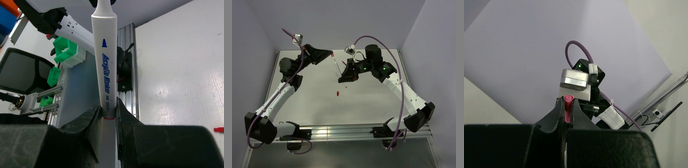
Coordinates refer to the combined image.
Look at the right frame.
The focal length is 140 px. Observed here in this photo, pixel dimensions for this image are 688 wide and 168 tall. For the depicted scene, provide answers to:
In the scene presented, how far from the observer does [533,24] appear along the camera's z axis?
2.332 feet

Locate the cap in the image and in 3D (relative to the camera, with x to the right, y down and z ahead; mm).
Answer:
(568, 105), at (-6, 18, 119)

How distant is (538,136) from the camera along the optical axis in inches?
1.58

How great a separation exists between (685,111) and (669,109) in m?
0.13

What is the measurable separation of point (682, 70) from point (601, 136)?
105.8 cm

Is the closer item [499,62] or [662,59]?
[499,62]

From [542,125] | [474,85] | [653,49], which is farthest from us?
[653,49]

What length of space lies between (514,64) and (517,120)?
32.3cm

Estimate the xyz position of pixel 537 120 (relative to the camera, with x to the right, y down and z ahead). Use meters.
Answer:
(-0.241, 0.226, 0.856)

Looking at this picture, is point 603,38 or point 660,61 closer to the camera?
point 603,38

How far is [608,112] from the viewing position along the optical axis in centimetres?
42.1

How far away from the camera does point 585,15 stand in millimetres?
717

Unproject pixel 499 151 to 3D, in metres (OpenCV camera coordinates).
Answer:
(-0.017, 0.015, 0.031)

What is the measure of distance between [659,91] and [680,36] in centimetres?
34.3

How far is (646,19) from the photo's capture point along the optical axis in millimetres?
756

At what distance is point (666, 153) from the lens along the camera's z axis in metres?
1.05

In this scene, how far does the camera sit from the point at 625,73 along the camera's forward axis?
2.670 ft

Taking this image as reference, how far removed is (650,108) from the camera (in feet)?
2.69
